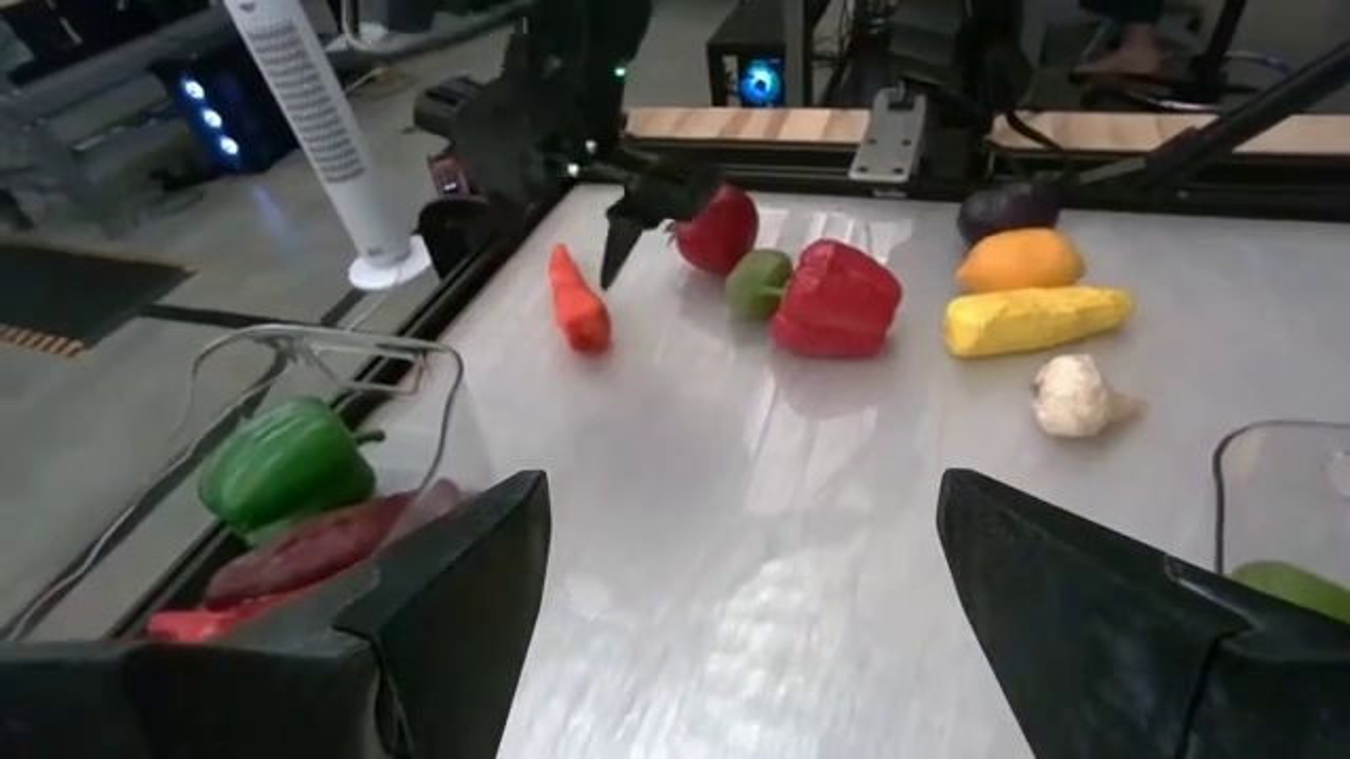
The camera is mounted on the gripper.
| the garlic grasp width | 4.5cm. |
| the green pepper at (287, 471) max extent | 10.6cm. |
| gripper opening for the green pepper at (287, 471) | 6.1cm. |
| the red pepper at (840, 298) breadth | 6.8cm. |
